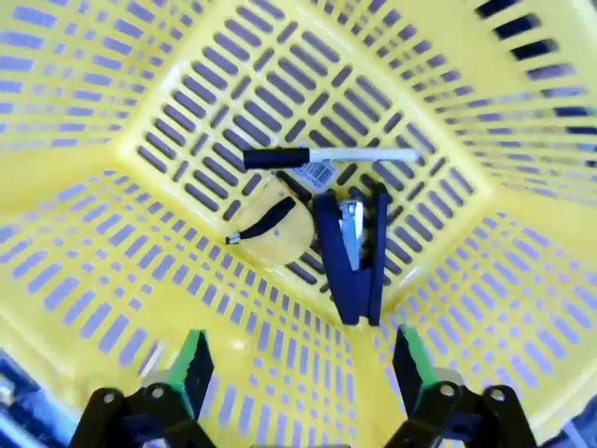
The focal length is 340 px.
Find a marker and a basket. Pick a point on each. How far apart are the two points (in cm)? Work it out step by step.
Marker: at (276, 158), depth ≈ 24.4 cm
Basket: at (135, 103), depth ≈ 22.8 cm
Difference in the image plane ≈ 11.8 cm
Depth difference = 24.4 − 22.8 = 1.6 cm
Distance = √(difference in the image plane² + depth difference²) = √(11.8² + 1.6²) = 11.9 cm
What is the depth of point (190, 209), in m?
0.27
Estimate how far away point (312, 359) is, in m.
0.24
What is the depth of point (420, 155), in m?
0.26
